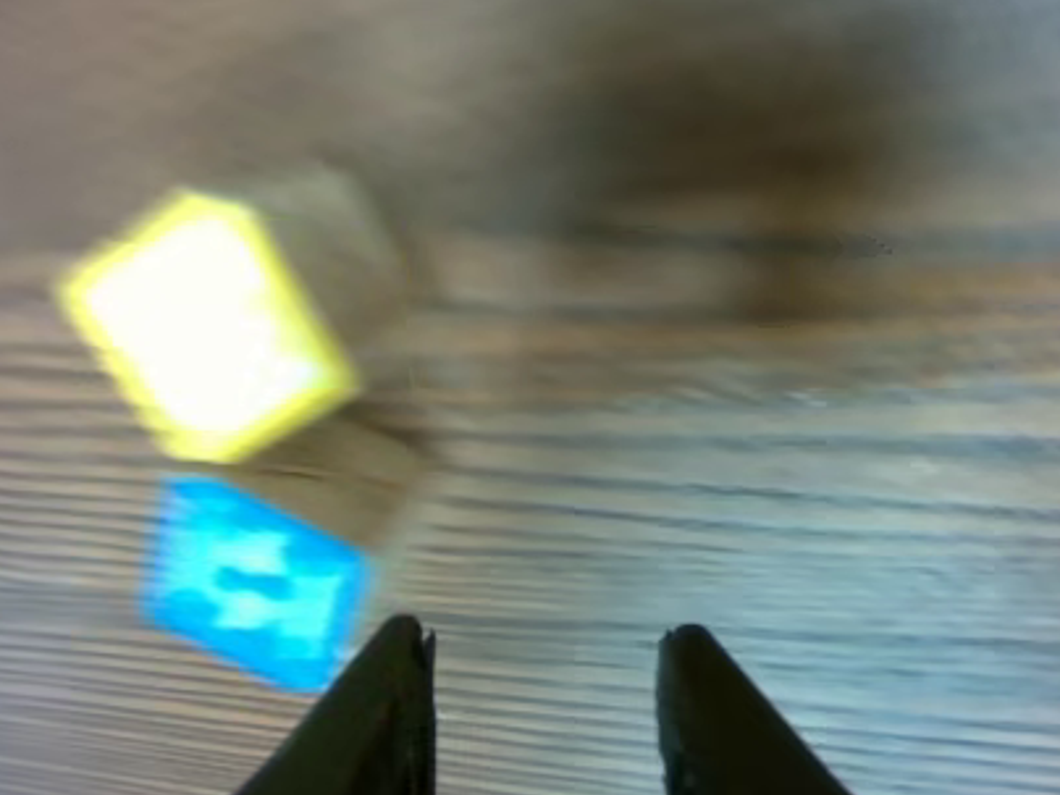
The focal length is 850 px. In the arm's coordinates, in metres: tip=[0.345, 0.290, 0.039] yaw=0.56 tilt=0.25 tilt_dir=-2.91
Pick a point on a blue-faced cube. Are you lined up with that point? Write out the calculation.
Blue-faced cube: at (255, 581)
Spot straight below the gripper: (637, 467)
Error right in the picture ≈ -0.053 m
Error up in the picture ≈ -0.011 m
Picture right, in the arm's axes = (cos(yaw), sin(yaw)) = (cos(0.56), sin(0.56)) = (0.847, 0.531)
Picture up, in the arm's axes = (-sin(yaw), cos(yaw)) = (-0.531, 0.847)
Move = error right × picture right + error up × picture up = -0.053 × (0.847, 0.531) + (-0.011) × (-0.531, 0.847) = (-0.039, -0.037) m
New position = tip + move = (0.345, 0.290) + (-0.039, -0.037) = (0.306, 0.253) m
Length of the move = √((-0.039)² + (-0.037)²) = 0.054 m
Lined up (within 0.02 m)? 0.054 ≥ 0.02, so no
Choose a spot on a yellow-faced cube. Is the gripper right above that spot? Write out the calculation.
Yellow-faced cube: at (187, 303)
Spot straight below the gripper: (637, 467)
Error right in the picture ≈ -0.058 m
Error up in the picture ≈ 0.032 m
Picture right, in the arm's axes = (cos(yaw), sin(yaw)) = (cos(0.56), sin(0.56)) = (0.847, 0.531)
Picture up, in the arm's axes = (-sin(yaw), cos(yaw)) = (-0.531, 0.847)
Move = error right × picture right + error up × picture up = -0.058 × (0.847, 0.531) + 0.032 × (-0.531, 0.847) = (-0.066, -0.004) m
New position = tip + move = (0.345, 0.290) + (-0.066, -0.004) = (0.279, 0.286) m
Length of the move = √((-0.066)² + (-0.004)²) = 0.066 m
Lined up (within 0.02 m)? 0.066 ≥ 0.02, so no
